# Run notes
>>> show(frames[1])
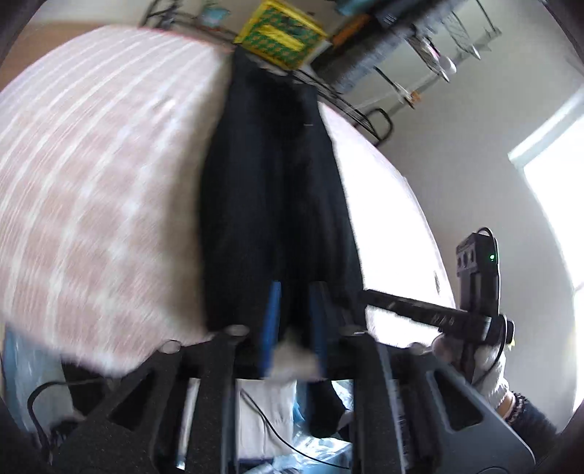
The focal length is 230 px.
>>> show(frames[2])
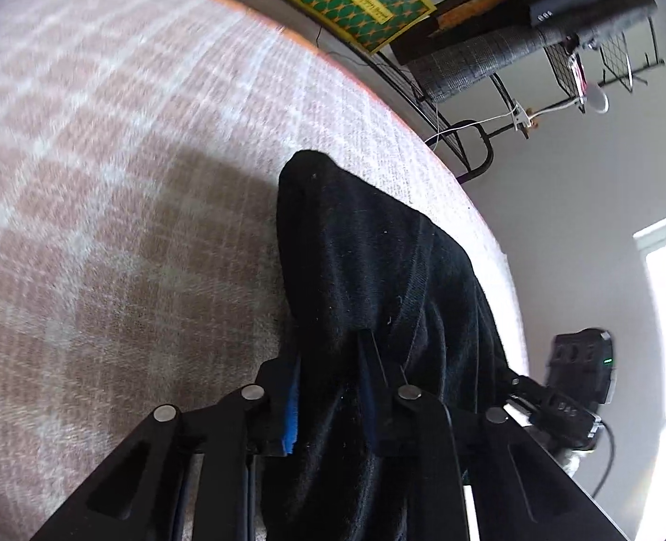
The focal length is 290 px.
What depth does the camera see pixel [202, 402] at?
12.0 centimetres
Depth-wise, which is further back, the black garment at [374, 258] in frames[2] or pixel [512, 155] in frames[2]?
Pixel [512, 155] in frames[2]
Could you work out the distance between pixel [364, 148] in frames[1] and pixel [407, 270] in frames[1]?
35.7 centimetres
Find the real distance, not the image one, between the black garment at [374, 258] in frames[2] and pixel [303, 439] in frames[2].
8.4 centimetres
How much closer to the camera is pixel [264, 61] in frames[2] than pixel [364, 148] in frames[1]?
36.2 centimetres
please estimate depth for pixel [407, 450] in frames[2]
6.4 centimetres
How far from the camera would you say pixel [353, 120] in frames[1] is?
123.2 centimetres
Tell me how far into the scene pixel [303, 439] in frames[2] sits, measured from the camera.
9.6 centimetres
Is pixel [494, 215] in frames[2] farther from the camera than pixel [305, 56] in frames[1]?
Yes
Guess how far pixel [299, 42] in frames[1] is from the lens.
69.8 centimetres
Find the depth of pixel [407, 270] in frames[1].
40.2 centimetres
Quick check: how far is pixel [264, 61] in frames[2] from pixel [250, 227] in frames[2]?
17.8 centimetres
